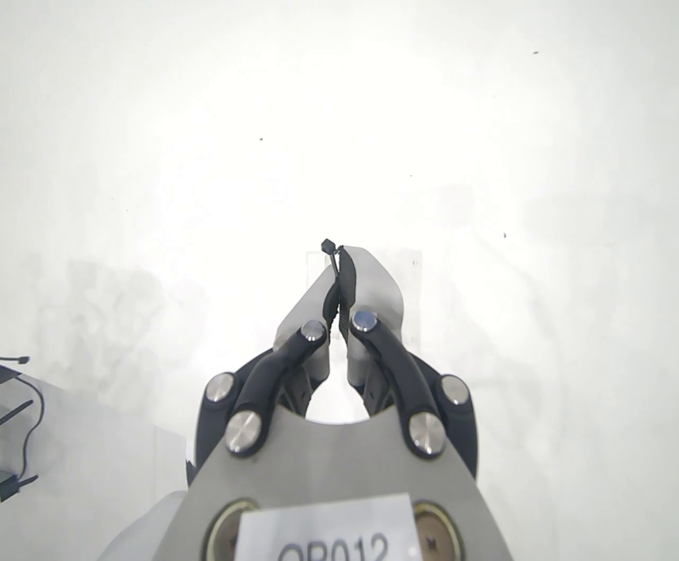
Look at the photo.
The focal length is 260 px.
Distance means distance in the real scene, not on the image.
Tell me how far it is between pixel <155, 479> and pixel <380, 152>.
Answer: 0.770 meters
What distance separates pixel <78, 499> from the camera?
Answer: 0.563 meters
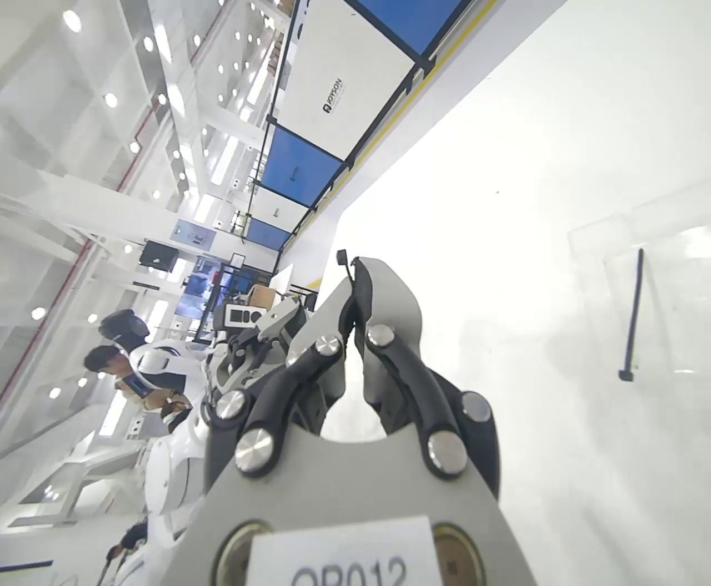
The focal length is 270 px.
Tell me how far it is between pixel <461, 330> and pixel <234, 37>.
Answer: 7.508 meters
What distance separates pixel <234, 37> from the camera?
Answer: 5.103 meters
